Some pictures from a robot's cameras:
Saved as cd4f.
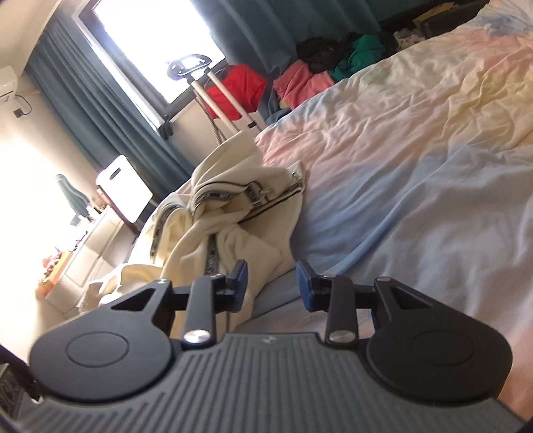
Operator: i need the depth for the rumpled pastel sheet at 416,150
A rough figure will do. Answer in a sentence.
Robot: Along the camera's viewing axis, the rumpled pastel sheet at 416,150 is 30 cm out.
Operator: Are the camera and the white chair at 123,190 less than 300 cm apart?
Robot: yes
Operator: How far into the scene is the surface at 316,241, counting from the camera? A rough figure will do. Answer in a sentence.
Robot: In this image, the depth of the surface at 316,241 is roughly 29 cm.
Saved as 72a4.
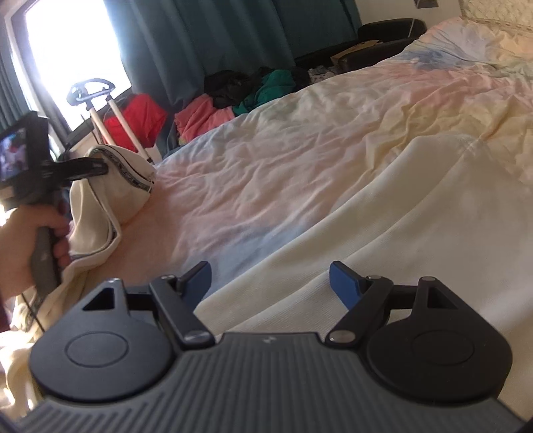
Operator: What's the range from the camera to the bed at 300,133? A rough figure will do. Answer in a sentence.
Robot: The bed at 300,133 has a depth from the camera of 42 cm.
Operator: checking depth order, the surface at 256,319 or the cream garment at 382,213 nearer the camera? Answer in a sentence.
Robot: Comparing the surface at 256,319 with the cream garment at 382,213, the nearer to the camera is the surface at 256,319.
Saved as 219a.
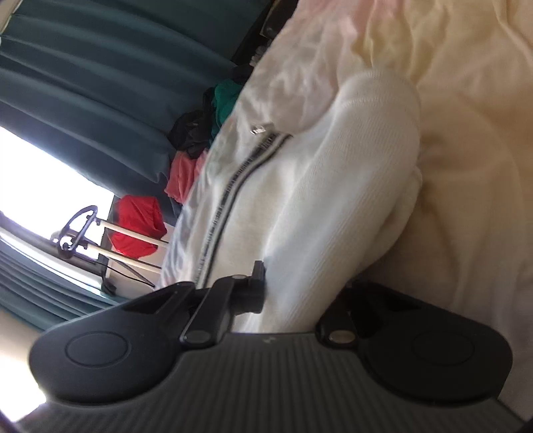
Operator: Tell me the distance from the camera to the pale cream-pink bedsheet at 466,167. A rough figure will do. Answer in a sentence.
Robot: Measured from the camera, the pale cream-pink bedsheet at 466,167 is 9 cm away.
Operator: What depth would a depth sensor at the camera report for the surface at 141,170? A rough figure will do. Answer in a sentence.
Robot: By my estimate, the surface at 141,170 is 124 cm from the camera.
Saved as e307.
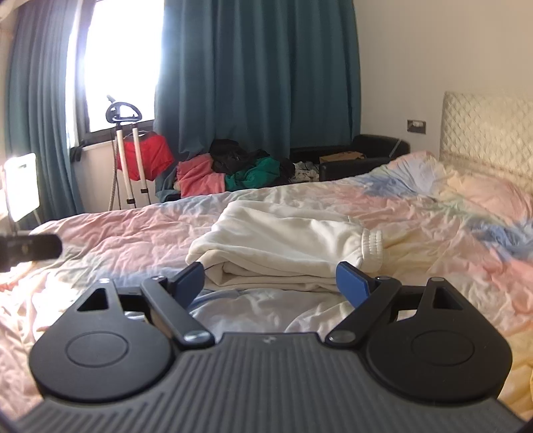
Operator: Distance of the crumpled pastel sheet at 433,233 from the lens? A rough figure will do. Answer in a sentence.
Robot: From the lens, the crumpled pastel sheet at 433,233 is about 55 cm away.
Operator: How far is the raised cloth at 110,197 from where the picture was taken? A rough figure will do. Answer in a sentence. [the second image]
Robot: By my estimate, the raised cloth at 110,197 is 34 cm from the camera.
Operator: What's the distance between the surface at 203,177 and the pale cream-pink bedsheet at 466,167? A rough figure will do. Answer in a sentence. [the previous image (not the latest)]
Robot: The vector from the surface at 203,177 to the pale cream-pink bedsheet at 466,167 has a length of 40 cm.
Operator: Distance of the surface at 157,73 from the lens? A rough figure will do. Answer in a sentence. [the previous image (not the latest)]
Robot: The surface at 157,73 appears at a camera distance of 117 cm.
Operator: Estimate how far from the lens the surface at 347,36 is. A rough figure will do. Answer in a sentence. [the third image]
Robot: The distance between the lens and the surface at 347,36 is 22 cm.
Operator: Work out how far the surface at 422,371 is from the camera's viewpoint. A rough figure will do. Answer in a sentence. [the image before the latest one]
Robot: The z-distance from the camera to the surface at 422,371 is 4 cm.
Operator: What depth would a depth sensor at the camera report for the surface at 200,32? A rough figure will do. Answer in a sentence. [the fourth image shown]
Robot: The surface at 200,32 sits 141 cm from the camera.
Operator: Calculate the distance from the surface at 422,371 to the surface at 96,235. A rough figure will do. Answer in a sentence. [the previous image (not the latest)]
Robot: In the real scene, the surface at 422,371 and the surface at 96,235 are separated by 186 cm, point to point.
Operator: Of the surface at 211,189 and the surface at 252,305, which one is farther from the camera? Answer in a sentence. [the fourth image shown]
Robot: Given the surface at 252,305 and the surface at 211,189, the farther one from the lens is the surface at 211,189.
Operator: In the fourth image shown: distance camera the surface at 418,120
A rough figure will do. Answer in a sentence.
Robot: The photo places the surface at 418,120 at a depth of 138 cm.
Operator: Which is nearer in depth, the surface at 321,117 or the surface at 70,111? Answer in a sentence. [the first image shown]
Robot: The surface at 321,117 and the surface at 70,111 differ in depth, and the closer of them is the surface at 321,117.
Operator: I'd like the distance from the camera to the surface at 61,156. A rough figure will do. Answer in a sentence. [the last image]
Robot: The z-distance from the camera to the surface at 61,156 is 134 cm.
